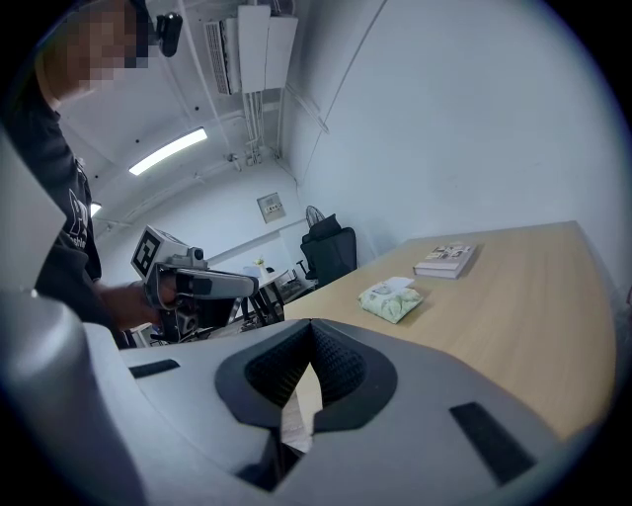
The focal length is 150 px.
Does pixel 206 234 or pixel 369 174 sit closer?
pixel 369 174

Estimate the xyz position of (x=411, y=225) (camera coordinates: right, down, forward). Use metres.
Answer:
(0.724, -0.162, 0.991)

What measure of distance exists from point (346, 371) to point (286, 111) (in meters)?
2.927

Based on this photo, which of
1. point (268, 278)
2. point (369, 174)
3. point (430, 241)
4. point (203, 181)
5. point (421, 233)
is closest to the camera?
point (430, 241)

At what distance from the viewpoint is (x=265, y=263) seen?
119.91 inches

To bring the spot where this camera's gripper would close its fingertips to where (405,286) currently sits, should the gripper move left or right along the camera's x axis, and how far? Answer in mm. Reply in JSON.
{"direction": "right", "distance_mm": 275}

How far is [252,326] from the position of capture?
2.077 m

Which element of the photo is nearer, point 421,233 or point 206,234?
point 421,233

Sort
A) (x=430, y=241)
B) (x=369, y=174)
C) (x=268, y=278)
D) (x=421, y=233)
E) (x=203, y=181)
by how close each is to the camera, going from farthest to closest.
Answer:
1. (x=203, y=181)
2. (x=268, y=278)
3. (x=369, y=174)
4. (x=421, y=233)
5. (x=430, y=241)

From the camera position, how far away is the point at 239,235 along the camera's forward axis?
2889mm

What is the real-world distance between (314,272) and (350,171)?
5.935 feet

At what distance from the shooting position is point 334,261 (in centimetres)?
130.1

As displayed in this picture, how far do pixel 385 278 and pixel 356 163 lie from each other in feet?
3.637

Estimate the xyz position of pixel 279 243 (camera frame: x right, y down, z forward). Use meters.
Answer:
(-0.729, -0.086, 3.144)

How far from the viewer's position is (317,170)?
6.658ft

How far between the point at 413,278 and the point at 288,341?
58.9cm

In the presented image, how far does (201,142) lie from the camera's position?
1875 millimetres

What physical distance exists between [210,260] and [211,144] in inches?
87.87

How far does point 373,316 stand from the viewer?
41.1cm

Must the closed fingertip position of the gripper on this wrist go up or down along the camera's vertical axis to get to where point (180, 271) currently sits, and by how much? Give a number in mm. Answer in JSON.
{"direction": "up", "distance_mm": 23}

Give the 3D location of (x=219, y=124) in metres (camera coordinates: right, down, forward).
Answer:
(-1.347, -1.767, 1.552)

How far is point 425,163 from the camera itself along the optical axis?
2.251 feet

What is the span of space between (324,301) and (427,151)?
990 millimetres

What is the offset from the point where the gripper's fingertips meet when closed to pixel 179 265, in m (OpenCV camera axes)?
(-0.175, -0.029, 0.054)

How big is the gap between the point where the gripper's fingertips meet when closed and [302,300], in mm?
705

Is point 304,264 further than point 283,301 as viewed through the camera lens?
Yes

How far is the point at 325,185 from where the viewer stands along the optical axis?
6.585 feet
